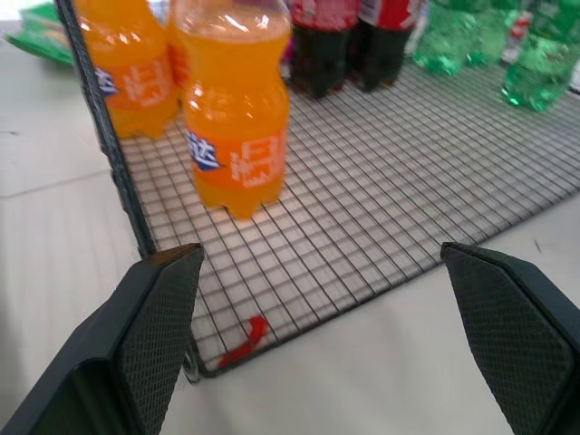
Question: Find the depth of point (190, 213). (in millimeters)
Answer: 249 mm

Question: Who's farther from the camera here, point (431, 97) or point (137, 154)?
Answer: point (431, 97)

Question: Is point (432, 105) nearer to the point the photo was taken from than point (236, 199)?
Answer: no

